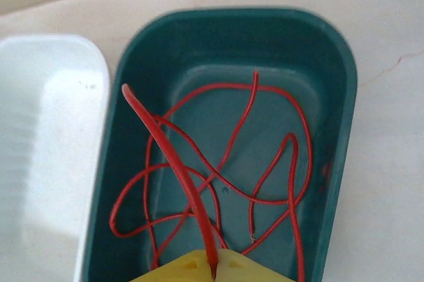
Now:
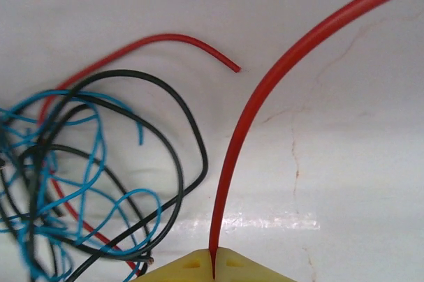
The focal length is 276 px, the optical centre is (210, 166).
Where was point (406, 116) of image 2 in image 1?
out of view
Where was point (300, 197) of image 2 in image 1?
out of view
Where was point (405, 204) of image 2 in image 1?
out of view
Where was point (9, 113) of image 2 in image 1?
out of view
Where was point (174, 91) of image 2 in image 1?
out of view
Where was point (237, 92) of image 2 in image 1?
out of view
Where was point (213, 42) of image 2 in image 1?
out of view
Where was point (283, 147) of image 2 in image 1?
out of view
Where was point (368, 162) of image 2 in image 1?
out of view
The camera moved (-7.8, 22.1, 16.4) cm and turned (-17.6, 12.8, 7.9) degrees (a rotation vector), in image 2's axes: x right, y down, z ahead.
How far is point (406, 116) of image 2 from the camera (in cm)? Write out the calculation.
Same point in image 1: out of view, so can't triangulate
Depth ≈ 13.6 cm
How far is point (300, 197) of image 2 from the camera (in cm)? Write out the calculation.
Same point in image 1: out of view, so can't triangulate
Depth ≈ 15.4 cm
